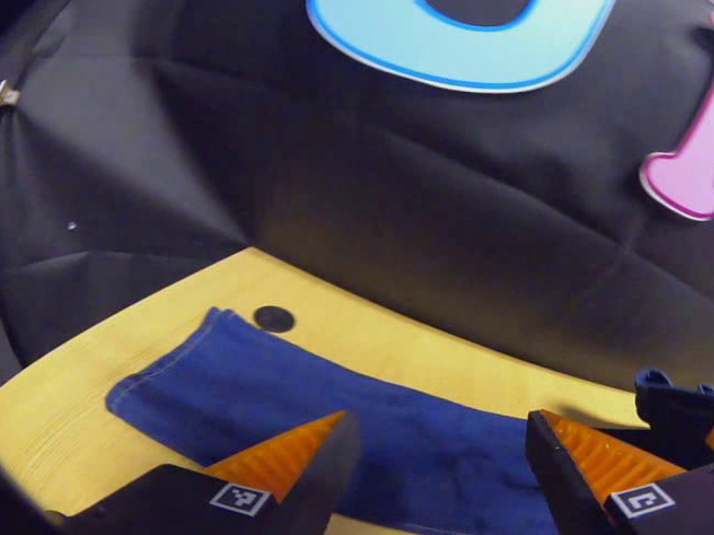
At what distance from the camera does pixel (433, 192) appear?
1. 25.2 inches 2. 45.4 inches 3. 14.0 inches 4. 81.8 inches
Answer: 3
At what distance from the camera does pixel (217, 48) appear?
1. 24.2 inches 2. 13.2 inches
Answer: 2
At what distance from the camera does pixel (168, 236) appear?
1. 32.8 inches 2. 54.6 inches 3. 11.8 inches 4. 19.6 inches
Answer: 4
At what distance from the camera does pixel (182, 81) appear?
1. 100.2 inches 2. 28.0 inches 3. 14.8 inches 4. 52.9 inches
Answer: 3
At what distance from the camera does pixel (250, 352) appear?
1. 9.6 inches 2. 31.3 inches 3. 14.2 inches 4. 21.1 inches
Answer: 3
At what distance from the camera does pixel (468, 340) appear?
1. 7.6 inches 2. 18.6 inches 3. 11.9 inches 4. 4.9 inches
Answer: 2
